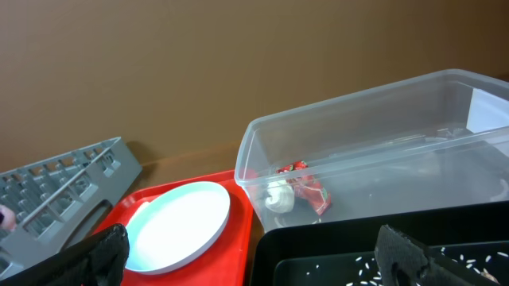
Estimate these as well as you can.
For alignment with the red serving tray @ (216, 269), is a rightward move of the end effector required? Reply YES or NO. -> NO
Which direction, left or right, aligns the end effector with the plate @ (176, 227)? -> left
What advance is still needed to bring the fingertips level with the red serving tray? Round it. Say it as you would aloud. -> fifteen centimetres
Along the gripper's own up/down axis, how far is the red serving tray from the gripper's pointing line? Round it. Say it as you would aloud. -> down by twenty centimetres
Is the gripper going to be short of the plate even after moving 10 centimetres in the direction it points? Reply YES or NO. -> YES
